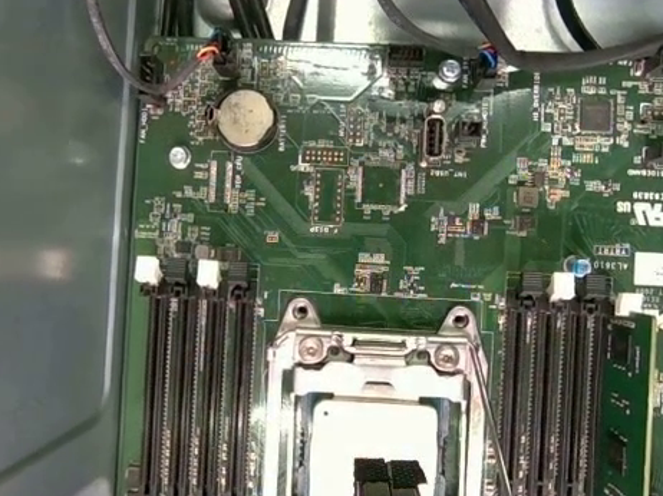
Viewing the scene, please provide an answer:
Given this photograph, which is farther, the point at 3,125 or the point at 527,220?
the point at 527,220

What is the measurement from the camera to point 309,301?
20.0cm

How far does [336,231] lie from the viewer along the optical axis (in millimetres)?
201

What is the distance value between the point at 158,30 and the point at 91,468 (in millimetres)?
159

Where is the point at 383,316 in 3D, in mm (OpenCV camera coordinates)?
(18, 24, 199)

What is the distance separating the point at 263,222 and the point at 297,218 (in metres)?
0.012

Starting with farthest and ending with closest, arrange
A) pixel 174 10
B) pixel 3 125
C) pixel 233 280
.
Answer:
pixel 174 10 → pixel 233 280 → pixel 3 125

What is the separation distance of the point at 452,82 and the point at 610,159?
0.062 metres

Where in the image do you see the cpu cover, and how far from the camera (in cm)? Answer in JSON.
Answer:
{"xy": [381, 354], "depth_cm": 19.3}

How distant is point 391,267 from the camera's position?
0.654 ft

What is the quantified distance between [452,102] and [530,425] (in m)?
0.116

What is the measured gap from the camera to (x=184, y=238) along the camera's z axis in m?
0.204

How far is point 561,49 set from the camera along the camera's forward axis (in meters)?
0.210

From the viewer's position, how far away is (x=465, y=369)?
0.194m

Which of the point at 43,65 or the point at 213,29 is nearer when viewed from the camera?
the point at 43,65

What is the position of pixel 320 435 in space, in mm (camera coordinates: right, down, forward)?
(-4, 63, 191)

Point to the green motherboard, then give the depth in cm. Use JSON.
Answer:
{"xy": [359, 179], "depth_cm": 20.1}

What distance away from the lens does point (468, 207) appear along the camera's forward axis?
0.199 m

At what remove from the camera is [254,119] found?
0.197 metres
